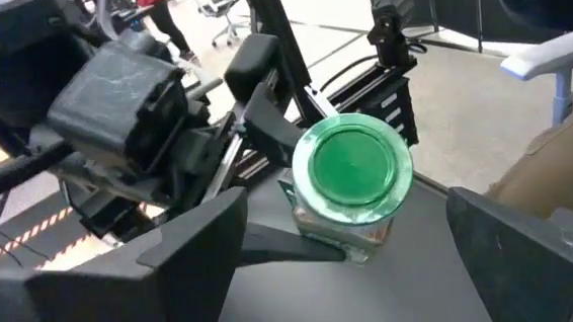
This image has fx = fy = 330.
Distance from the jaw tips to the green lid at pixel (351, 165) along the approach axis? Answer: Around 1 centimeter
